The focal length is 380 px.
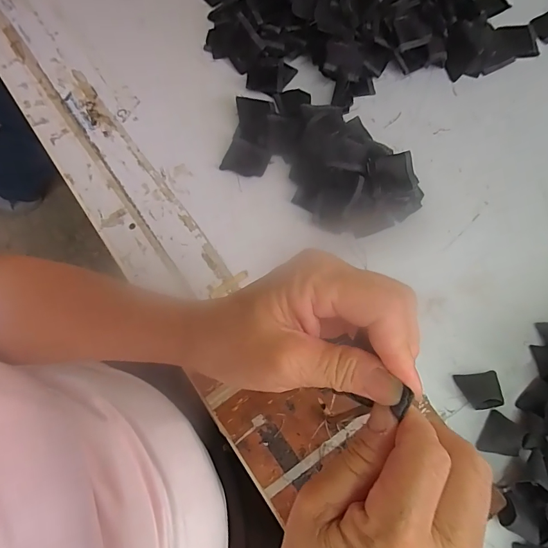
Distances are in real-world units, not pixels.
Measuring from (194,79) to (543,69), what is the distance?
0.479 m

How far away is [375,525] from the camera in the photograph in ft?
0.413

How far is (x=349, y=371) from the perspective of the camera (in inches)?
6.21

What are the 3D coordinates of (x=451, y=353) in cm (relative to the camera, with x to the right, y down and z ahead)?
(18.7, 8.5, 38.9)

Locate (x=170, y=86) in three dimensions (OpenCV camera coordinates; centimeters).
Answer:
(-13.9, -25.2, 53.2)

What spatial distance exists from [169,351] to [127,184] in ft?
1.119

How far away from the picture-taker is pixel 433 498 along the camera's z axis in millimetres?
130

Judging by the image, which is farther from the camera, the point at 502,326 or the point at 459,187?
the point at 459,187

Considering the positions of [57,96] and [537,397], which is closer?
[537,397]

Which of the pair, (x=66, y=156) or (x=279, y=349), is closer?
(x=279, y=349)

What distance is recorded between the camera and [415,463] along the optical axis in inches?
5.23

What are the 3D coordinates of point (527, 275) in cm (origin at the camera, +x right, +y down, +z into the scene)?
(28.9, 0.3, 42.3)

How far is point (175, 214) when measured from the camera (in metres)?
0.461

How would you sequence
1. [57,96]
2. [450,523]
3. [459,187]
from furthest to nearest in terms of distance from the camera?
[57,96] → [459,187] → [450,523]

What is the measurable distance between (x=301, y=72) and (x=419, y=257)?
0.999ft

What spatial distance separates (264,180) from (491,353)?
1.053ft

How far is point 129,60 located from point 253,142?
0.223 m

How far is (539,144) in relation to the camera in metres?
0.491

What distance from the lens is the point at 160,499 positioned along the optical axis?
11.18 inches

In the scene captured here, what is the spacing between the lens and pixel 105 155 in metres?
0.495

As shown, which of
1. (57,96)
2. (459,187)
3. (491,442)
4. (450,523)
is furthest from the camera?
(57,96)

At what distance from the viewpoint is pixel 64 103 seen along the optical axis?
0.526 metres

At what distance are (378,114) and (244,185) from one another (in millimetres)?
203
